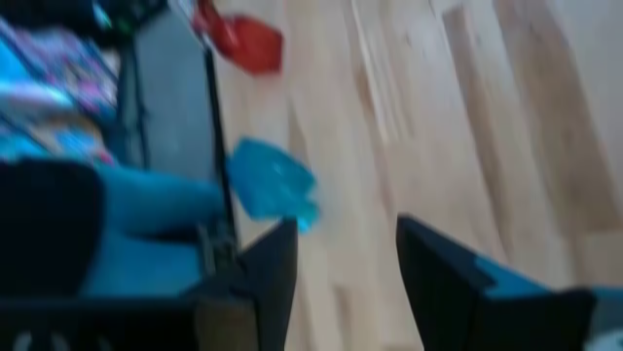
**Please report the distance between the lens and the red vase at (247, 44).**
37.3 centimetres

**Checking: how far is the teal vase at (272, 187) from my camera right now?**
35.3 centimetres

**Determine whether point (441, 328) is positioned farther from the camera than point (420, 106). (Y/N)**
N

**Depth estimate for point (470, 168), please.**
29.8 centimetres

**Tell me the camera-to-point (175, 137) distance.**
177.5 centimetres

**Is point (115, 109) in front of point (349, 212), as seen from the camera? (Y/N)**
N

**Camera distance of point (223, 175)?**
46.4 centimetres

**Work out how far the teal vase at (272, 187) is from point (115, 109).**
194.1 centimetres

